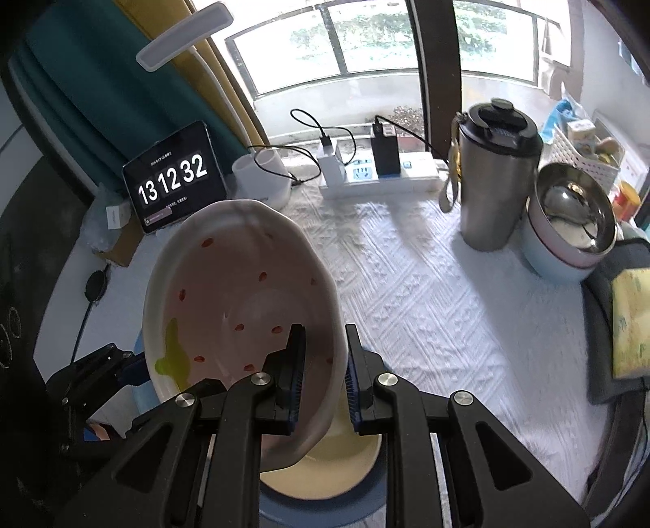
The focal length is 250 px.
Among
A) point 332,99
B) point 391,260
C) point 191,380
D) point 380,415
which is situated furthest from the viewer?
point 332,99

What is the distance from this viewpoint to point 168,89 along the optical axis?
0.295 metres

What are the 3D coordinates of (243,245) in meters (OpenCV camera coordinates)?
(-0.042, -0.010, 0.127)

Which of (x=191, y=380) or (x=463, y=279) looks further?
(x=463, y=279)

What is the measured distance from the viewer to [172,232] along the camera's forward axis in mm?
469

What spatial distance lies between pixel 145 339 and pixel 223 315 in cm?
5.0

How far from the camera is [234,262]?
13.2 centimetres

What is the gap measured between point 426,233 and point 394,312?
120mm

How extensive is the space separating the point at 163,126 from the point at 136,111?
78 millimetres

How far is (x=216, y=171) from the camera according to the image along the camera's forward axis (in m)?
0.426

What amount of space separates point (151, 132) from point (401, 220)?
534mm

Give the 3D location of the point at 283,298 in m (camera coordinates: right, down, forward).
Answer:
(-0.021, 0.018, 0.137)

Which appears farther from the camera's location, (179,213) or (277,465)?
(179,213)

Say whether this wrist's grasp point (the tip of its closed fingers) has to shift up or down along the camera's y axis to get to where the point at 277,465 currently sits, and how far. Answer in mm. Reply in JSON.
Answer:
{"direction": "down", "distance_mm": 43}

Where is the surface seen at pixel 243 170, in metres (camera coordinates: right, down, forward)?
(-0.137, -0.166, 0.400)

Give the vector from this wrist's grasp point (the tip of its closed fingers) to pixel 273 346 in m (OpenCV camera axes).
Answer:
(-0.029, 0.009, 0.006)

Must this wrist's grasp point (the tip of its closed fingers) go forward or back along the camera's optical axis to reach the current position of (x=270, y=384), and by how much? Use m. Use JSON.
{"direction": "back", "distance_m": 0.055}

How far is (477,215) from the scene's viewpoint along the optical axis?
0.243 meters

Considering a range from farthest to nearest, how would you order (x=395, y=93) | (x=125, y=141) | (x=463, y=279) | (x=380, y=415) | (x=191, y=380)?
(x=395, y=93)
(x=125, y=141)
(x=463, y=279)
(x=191, y=380)
(x=380, y=415)

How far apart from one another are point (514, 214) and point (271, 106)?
206.7 cm

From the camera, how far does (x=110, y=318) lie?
1.257 ft

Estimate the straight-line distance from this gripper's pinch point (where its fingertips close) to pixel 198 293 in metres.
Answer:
0.074

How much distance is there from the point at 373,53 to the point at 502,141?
1.824 metres

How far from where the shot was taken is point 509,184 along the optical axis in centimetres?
18.8

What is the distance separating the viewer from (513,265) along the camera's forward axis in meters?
0.245

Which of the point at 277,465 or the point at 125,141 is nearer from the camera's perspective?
the point at 277,465

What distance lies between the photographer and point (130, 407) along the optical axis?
0.863 ft
